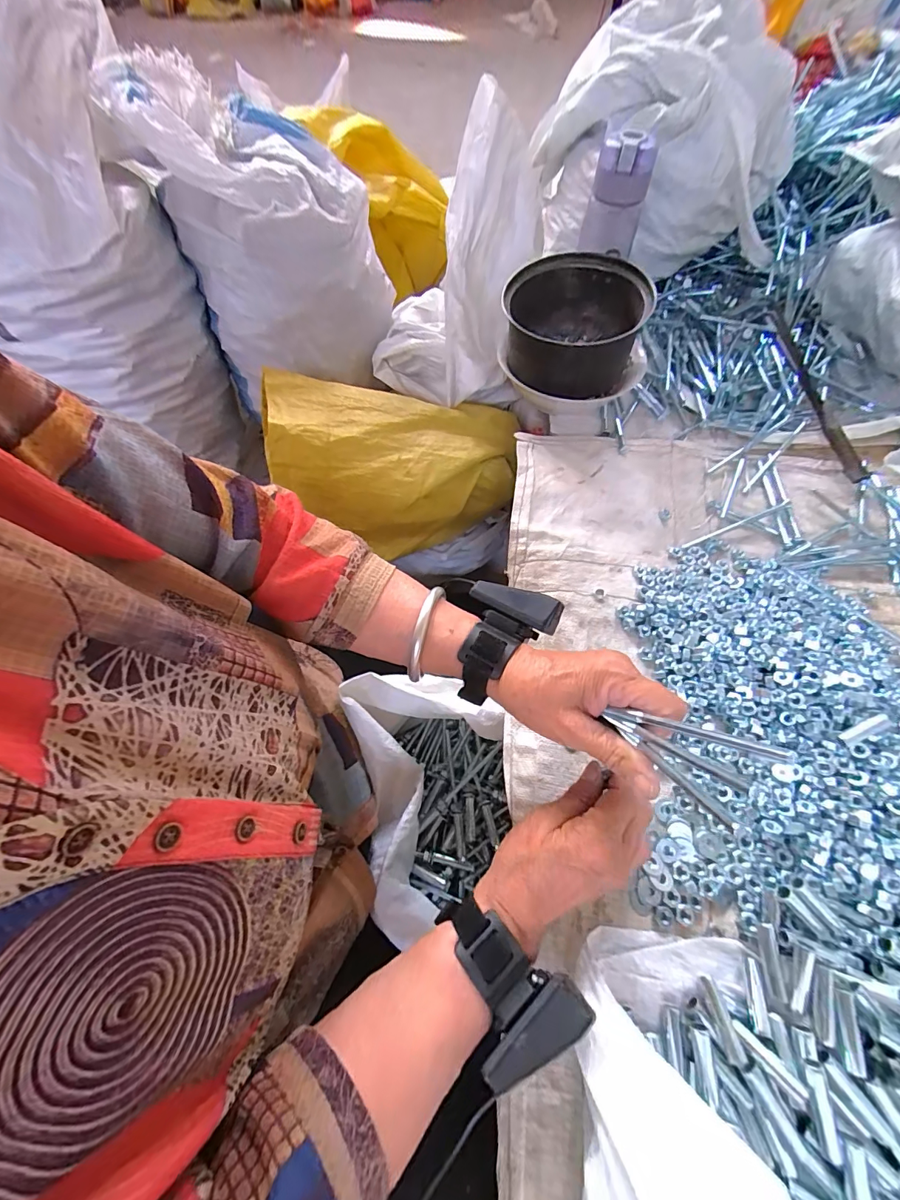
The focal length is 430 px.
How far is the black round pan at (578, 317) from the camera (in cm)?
54.6
